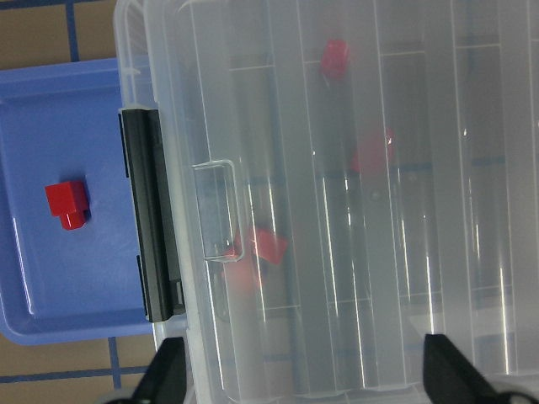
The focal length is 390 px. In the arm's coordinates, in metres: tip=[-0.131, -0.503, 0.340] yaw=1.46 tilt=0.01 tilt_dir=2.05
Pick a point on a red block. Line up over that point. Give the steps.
Red block: pixel (66, 197)
Spot straight below the gripper: (279, 221)
Gap right in the picture ≈ -0.261 m
Gap up in the picture ≈ 0.033 m
Picture right, in the arm's axes = (cos(yaw), sin(yaw)) = (cos(1.46), sin(1.46)) = (0.111, 0.994)
Picture up, in the arm's axes = (-sin(yaw), cos(yaw)) = (-0.994, 0.111)
Move = gap right · picture right + gap up · picture up = -0.261 · (0.111, 0.994) + 0.033 · (-0.994, 0.111) = (-0.062, -0.256) m
New position = tip + move = (-0.131, -0.503) + (-0.062, -0.256) = (-0.193, -0.759) m
Distance to move = √((-0.062)² + (-0.256)²) = 0.263 m
Lined up before moving (within 0.02 m)? 0.263 ≥ 0.02, so no
